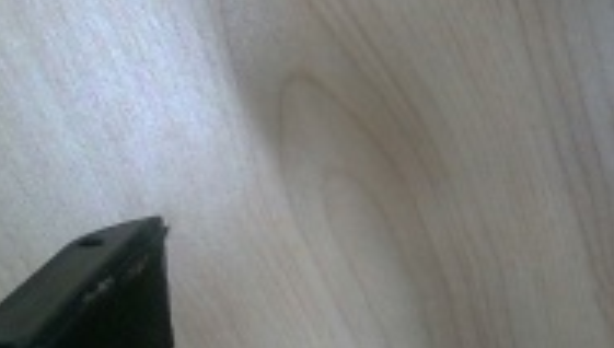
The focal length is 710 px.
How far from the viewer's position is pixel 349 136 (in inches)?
5.94

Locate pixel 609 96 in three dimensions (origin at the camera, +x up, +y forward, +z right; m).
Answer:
(0.016, 0.147, 0.064)

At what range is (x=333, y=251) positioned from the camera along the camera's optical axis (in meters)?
0.158

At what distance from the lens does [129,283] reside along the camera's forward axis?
0.292 ft

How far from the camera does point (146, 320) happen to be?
3.71 inches

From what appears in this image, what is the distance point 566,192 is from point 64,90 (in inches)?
4.25

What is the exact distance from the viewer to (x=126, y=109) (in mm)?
152

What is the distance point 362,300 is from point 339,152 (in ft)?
0.114

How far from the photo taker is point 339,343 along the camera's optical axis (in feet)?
0.536

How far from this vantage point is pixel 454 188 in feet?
0.502

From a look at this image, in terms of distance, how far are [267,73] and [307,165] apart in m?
0.021

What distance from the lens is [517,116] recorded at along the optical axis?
149 mm

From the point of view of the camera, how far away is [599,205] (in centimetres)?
15.3

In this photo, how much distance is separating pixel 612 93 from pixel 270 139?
0.237ft

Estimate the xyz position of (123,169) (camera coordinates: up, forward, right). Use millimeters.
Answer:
(1, 155, -38)

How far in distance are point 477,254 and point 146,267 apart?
8.6 centimetres

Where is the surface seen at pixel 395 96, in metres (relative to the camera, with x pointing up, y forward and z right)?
(0.016, 0.149, 0.019)

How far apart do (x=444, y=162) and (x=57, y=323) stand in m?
0.098
